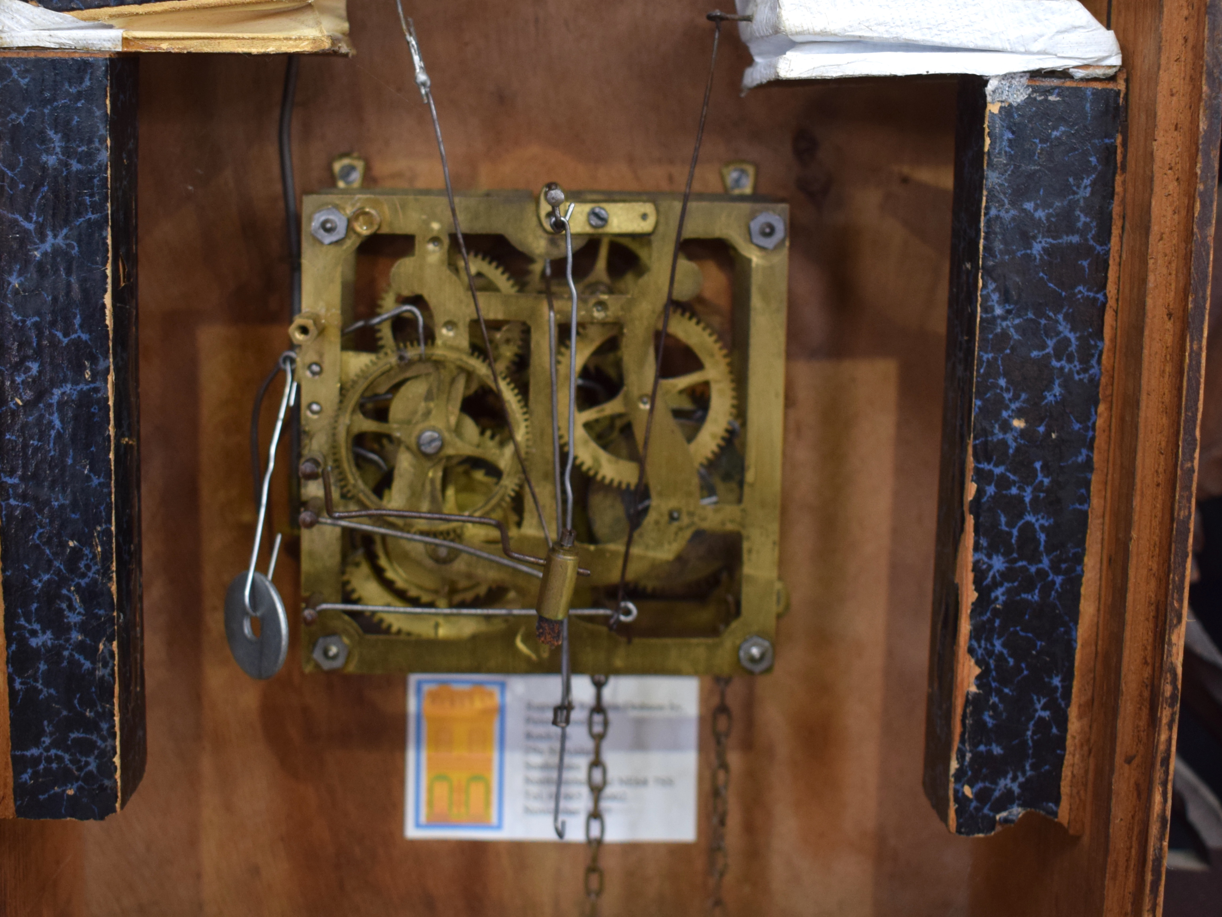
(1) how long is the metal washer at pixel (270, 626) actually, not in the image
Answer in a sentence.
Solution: From one end to the other, the metal washer at pixel (270, 626) is roughly 2.4 centimeters.
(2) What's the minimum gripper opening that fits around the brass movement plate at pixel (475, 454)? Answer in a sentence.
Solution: To fit around the brass movement plate at pixel (475, 454), the fingers should spread 11.0 centimeters.
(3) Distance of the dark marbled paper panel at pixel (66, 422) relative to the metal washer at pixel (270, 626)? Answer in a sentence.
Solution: Taking depth into account, the metal washer at pixel (270, 626) and the dark marbled paper panel at pixel (66, 422) are 6.2 centimeters apart.
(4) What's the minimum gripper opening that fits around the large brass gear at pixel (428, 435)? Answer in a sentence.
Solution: The width of the large brass gear at pixel (428, 435) is 4.3 centimeters.
